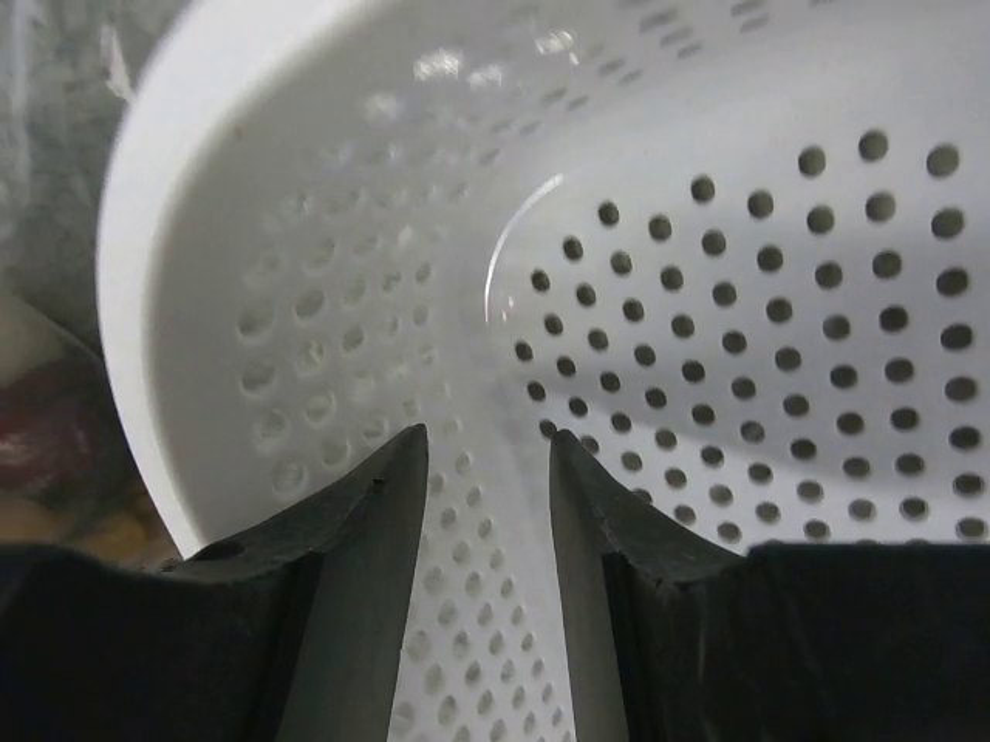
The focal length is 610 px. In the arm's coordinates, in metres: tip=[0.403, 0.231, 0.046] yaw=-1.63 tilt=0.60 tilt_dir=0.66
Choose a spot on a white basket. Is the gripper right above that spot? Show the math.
White basket: pixel (506, 220)
Where the gripper would land: (530, 393)
Gap right in the image ≈ -0.007 m
Gap up in the image ≈ 0.049 m
Image right, in the arm's axes = (cos(yaw), sin(yaw)) = (cos(-1.63), sin(-1.63)) = (-0.059, -0.998)
Image up, in the arm's axes = (-sin(yaw), cos(yaw)) = (0.998, -0.059)
Move = gap right × image right + gap up × image up = -0.007 × (-0.059, -0.998) + 0.049 × (0.998, -0.059) = (0.049, 0.004) m
Goal = tip + move = (0.403, 0.231) + (0.049, 0.004) = (0.452, 0.235) m
Distance to move = √(0.049² + 0.004²) = 0.049 m
Lined up (within 0.02 m)? 0.049 ≥ 0.02, so no
